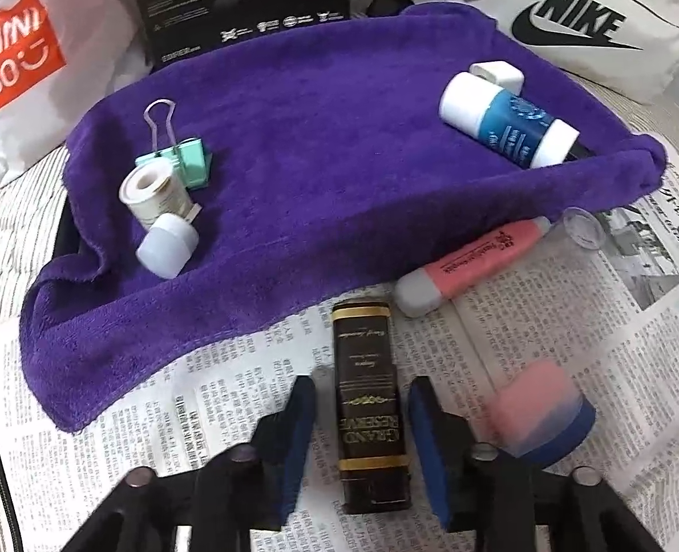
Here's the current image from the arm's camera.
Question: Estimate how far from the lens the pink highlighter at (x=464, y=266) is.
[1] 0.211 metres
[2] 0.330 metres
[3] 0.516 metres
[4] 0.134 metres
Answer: 4

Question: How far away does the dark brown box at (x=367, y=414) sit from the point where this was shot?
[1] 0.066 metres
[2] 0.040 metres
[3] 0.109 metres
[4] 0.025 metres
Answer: 3

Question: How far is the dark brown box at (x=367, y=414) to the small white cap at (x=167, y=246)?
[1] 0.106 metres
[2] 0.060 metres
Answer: 1

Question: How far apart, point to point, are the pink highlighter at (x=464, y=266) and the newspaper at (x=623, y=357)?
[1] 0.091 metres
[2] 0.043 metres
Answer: 1

